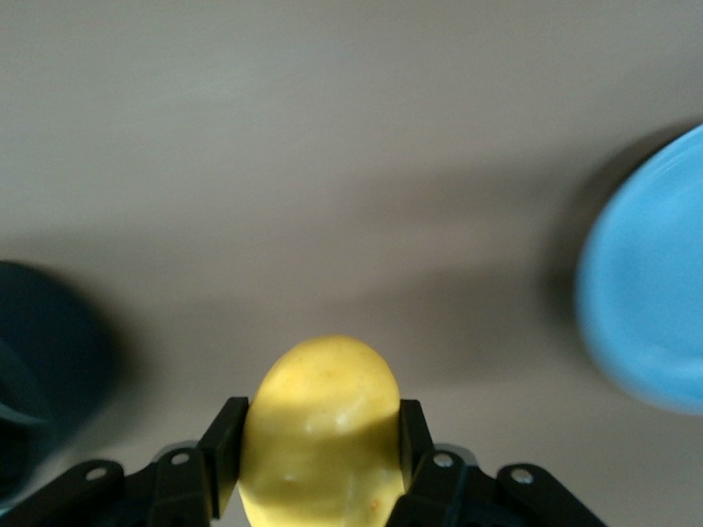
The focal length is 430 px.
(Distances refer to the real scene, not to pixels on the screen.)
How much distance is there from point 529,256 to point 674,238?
8.8 cm

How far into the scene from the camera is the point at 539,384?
314 mm

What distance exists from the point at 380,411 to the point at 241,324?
205mm

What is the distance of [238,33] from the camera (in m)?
0.26

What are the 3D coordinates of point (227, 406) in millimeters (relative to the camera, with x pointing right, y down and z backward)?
(-44, 49, -146)

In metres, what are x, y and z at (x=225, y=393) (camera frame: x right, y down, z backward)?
(-0.104, 0.104, -0.344)

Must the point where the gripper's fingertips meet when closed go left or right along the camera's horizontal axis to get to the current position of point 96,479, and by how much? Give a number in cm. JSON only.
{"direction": "left", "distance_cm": 5.3}

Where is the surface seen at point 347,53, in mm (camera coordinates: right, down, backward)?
(-4, -130, -260)

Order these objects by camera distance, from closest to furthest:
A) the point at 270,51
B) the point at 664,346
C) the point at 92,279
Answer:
the point at 270,51
the point at 664,346
the point at 92,279

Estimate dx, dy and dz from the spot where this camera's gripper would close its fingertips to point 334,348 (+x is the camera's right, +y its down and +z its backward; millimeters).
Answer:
(4, -30, 11)

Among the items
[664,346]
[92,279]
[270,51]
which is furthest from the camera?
[92,279]

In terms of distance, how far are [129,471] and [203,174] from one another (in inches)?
11.15

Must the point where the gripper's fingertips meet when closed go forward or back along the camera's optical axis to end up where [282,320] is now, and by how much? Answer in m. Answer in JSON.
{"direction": "forward", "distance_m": 0.155}

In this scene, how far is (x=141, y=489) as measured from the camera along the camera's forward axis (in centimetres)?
10.9

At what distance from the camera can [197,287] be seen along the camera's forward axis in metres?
0.32

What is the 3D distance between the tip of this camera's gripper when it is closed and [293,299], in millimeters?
157

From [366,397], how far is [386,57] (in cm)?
20.8

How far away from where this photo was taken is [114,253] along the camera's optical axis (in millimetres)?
317

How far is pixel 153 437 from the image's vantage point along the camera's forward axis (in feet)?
1.20

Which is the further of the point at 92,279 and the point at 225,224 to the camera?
the point at 92,279

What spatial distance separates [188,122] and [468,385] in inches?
10.78

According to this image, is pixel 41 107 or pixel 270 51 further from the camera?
pixel 41 107

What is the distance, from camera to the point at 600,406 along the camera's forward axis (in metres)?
0.31

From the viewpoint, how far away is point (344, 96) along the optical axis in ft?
0.88

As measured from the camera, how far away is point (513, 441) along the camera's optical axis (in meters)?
0.33

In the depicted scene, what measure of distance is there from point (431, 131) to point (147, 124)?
0.621ft

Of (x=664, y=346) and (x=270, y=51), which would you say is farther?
(x=664, y=346)
